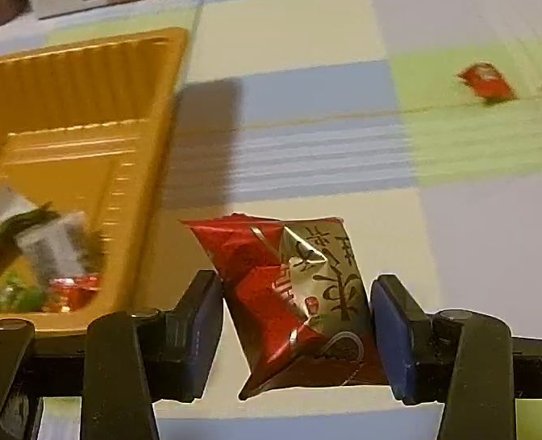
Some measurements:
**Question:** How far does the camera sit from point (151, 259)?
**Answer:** ~37 cm

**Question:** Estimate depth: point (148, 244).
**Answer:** ~37 cm

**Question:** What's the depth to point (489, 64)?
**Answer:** ~41 cm

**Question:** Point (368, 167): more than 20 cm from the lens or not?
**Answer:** yep

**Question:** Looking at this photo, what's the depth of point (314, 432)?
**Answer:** ~27 cm

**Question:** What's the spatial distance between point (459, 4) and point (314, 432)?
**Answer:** ~40 cm

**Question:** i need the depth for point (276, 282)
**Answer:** ~14 cm

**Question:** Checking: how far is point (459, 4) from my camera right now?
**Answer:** ~50 cm

